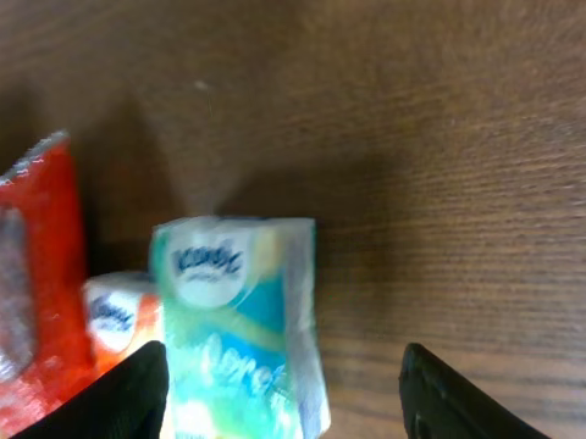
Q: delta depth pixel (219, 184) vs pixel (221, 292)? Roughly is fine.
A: My estimate is 38mm.
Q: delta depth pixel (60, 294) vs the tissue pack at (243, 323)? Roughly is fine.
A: My estimate is 45mm.
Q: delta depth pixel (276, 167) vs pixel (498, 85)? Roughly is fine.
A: My estimate is 32mm.
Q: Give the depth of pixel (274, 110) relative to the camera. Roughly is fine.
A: 140mm, roughly.
